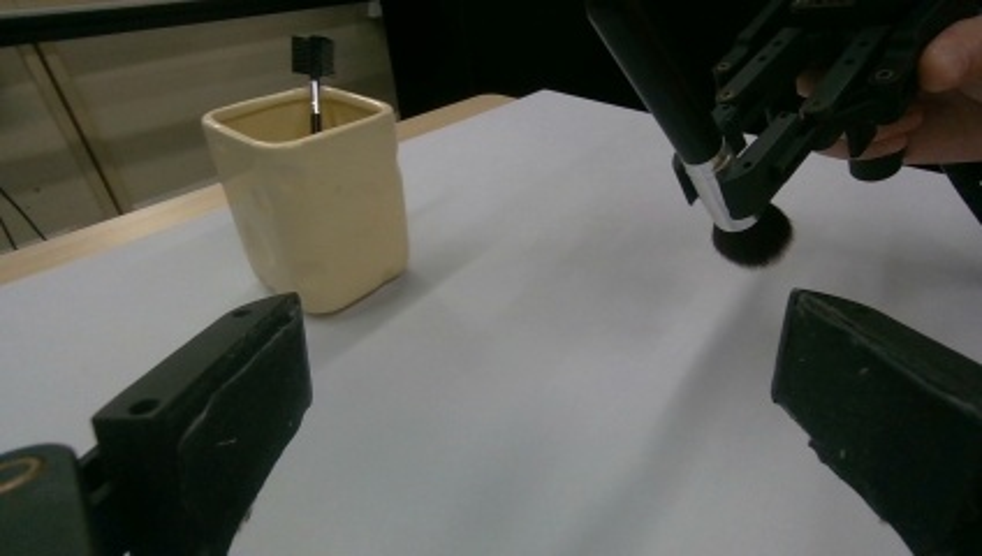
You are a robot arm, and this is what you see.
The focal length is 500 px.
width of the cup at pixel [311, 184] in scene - 0.097 m.
